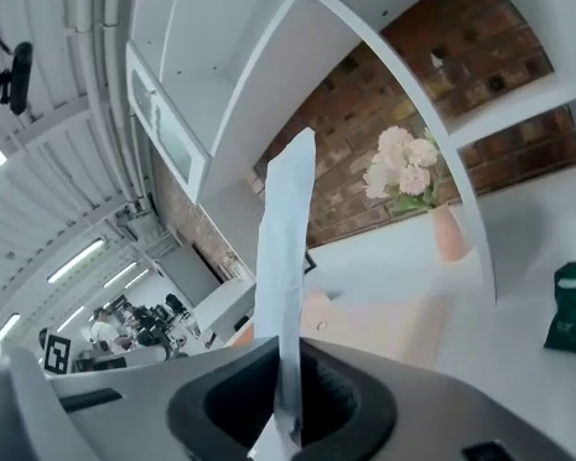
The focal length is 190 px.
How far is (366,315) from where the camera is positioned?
14.49 inches

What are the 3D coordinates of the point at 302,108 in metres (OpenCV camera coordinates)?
(0.047, -0.393, 0.552)

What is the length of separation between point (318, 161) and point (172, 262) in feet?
8.553

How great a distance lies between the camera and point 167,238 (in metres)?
3.238

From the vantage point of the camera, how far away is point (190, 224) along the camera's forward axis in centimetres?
222.8

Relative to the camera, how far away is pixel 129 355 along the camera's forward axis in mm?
169

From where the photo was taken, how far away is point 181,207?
82.21 inches

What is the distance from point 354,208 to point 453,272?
0.384m

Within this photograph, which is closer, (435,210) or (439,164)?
(435,210)

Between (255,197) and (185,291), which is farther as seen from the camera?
(185,291)

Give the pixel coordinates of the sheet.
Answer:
(289, 258)

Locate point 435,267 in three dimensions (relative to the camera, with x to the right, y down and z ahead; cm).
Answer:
(32.9, 7.6, 34.9)

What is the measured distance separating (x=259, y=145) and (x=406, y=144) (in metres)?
0.464

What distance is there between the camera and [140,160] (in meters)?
1.888

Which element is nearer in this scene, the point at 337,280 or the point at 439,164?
the point at 439,164

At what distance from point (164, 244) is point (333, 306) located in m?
3.679

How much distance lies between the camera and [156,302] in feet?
13.181

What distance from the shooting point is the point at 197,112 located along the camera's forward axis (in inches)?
18.80
